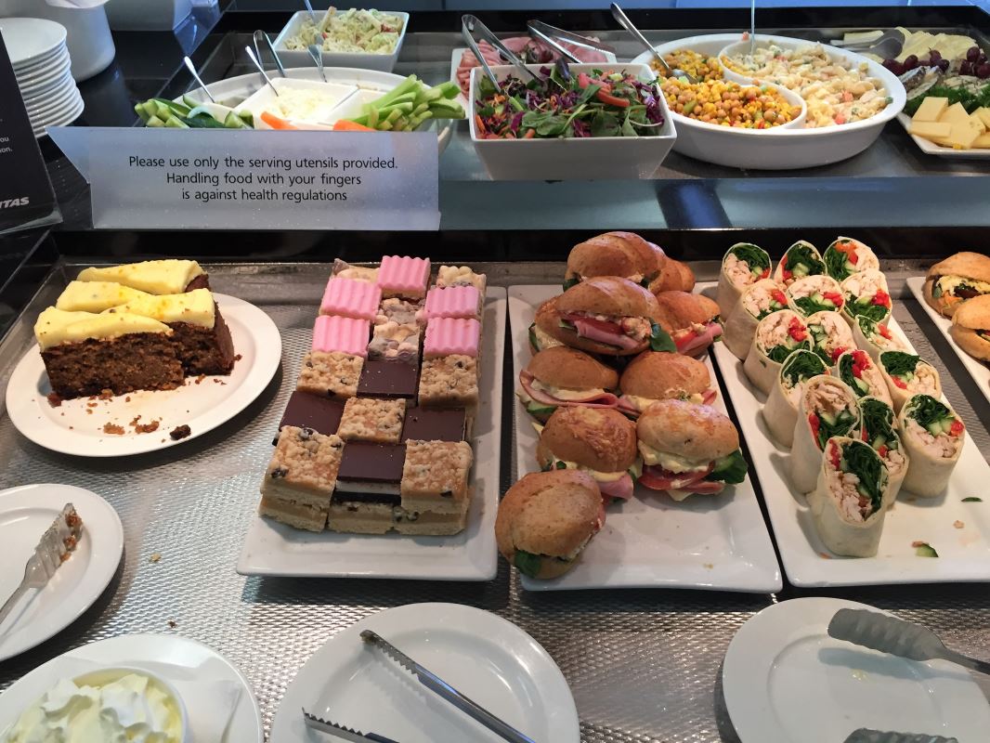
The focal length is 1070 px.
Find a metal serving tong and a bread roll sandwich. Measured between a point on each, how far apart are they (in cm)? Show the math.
Metal serving tong: pixel (565, 35), depth ≈ 143.9 cm
Bread roll sandwich: pixel (605, 318), depth ≈ 113.0 cm
Gap in the image plane ≈ 39.5 cm
Depth gap = 143.9 - 113.0 = 30.9 cm
Distance = √(gap in the image plane² + depth gap²) = √(39.5² + 30.9²) = 50.2 cm
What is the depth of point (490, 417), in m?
1.134
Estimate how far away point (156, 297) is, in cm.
116.8
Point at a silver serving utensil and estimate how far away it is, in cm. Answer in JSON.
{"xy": [495, 43], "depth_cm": 139.4}
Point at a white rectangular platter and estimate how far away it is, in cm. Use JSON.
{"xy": [651, 514], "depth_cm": 105.5}
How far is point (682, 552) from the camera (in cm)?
102.0
